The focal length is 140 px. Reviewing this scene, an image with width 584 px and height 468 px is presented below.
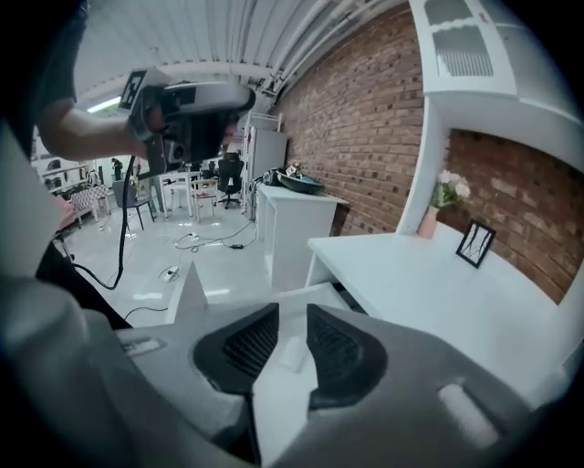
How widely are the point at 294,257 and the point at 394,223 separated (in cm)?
75.7

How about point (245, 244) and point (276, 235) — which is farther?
point (245, 244)

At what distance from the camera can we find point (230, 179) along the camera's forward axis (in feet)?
7.200

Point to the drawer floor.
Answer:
[275,403]

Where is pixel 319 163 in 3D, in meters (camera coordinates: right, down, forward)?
(0.314, -0.776, 1.410)

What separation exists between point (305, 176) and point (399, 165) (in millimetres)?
738

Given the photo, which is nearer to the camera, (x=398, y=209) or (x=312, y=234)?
(x=398, y=209)

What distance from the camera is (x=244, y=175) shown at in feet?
7.440

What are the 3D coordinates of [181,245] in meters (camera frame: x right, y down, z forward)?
(-1.302, 0.141, 1.373)

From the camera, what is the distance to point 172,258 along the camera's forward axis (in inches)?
46.20

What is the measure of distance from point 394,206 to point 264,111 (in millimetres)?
4251

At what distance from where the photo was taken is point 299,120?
5.659 feet

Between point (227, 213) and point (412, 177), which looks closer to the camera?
point (412, 177)

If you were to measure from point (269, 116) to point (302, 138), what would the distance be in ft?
3.909

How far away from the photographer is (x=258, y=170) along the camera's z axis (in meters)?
2.088

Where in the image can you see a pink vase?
(427, 225)

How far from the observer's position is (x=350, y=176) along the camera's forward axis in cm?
103.5

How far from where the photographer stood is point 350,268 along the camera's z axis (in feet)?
0.823

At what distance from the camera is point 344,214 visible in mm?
1141
